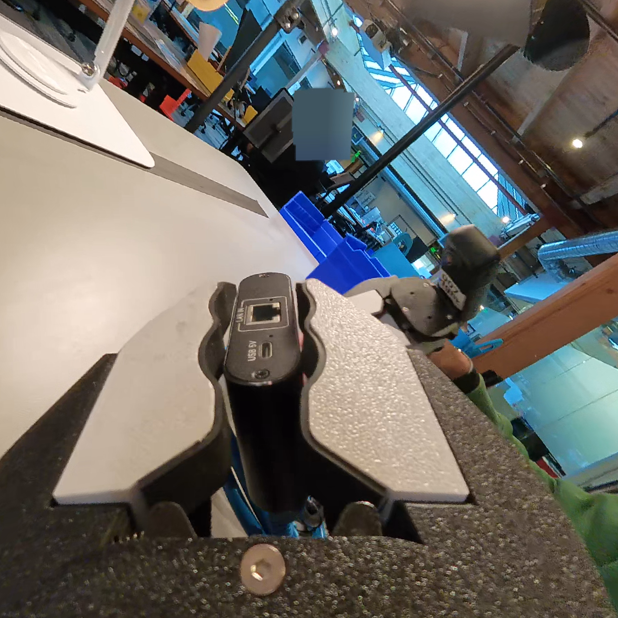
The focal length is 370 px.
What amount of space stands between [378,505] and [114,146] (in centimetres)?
40.2

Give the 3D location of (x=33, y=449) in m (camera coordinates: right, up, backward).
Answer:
(-0.051, -0.026, -0.063)

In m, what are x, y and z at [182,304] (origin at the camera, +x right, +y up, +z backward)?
(-0.039, 0.001, -0.108)

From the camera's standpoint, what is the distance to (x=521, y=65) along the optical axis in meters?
4.895

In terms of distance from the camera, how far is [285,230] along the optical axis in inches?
30.41

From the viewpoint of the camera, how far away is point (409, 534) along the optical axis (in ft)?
0.201

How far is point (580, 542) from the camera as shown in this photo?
61mm

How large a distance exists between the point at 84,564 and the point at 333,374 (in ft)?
0.189

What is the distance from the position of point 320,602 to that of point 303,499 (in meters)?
0.075

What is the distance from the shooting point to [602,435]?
3.377m

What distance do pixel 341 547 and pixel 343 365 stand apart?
43mm

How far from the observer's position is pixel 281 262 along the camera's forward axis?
592 mm

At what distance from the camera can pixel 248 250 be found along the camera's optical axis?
1.628ft

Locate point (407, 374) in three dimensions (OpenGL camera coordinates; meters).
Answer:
(0.022, -0.015, -0.090)

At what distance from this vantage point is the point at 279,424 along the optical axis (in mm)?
106

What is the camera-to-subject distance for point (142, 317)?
22.9 centimetres

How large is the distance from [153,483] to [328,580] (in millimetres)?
32
